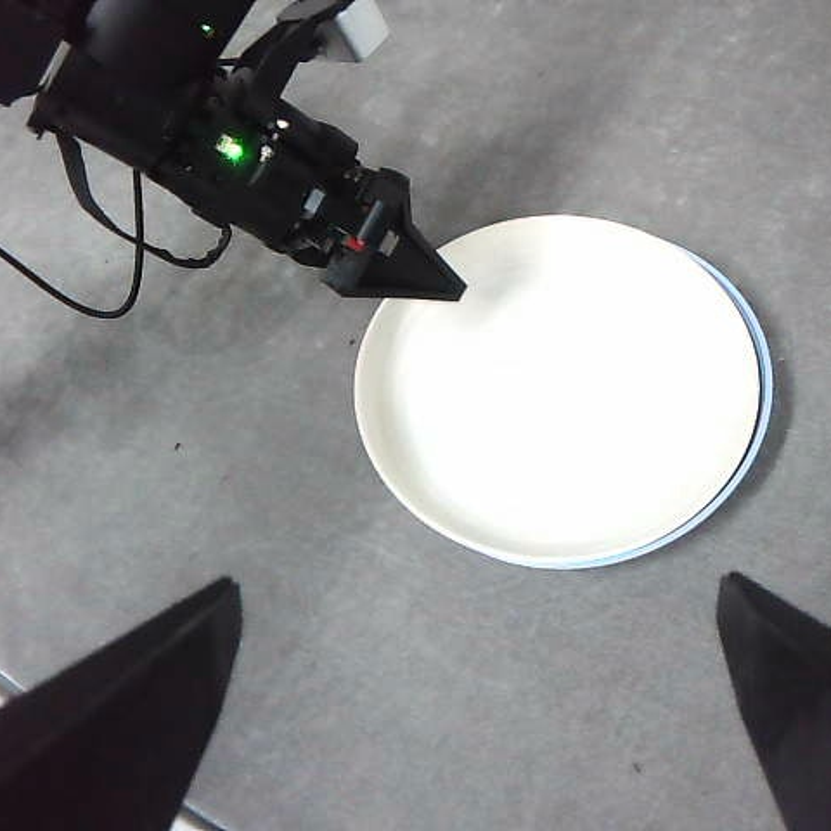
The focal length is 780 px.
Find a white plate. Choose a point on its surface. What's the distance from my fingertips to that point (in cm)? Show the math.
Where the fingertips would meet: pixel (485, 600), depth ≈ 12.3 cm
White plate: pixel (563, 416), depth ≈ 41.6 cm
Ahead = object depth − fingertip depth = 41.6 − 12.3 = 29.3 cm
Right of the fingertips ≈ 4.4 cm
Down from the fingertips ≈ -2.8 cm
Straight-line distance = √(ahead² + right² + down²) = √(29.3² + 4.4² + (-2.8)²) = 29.8 cm
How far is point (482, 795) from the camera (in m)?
0.343
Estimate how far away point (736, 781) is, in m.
0.323
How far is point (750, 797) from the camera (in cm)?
31.9
